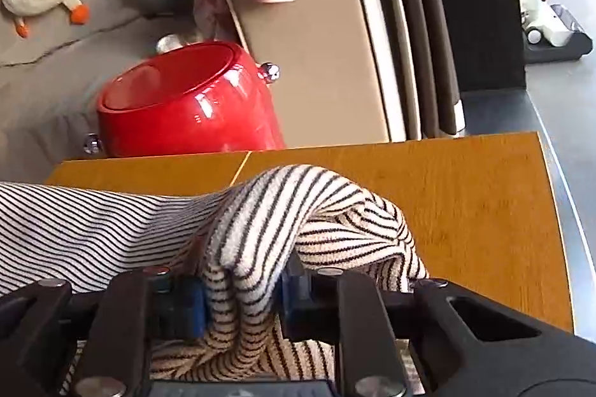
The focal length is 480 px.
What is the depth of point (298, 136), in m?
0.893
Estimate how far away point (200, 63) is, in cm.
65.7
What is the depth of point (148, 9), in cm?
143.9
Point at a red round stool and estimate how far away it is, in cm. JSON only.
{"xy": [200, 98], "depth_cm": 58.5}
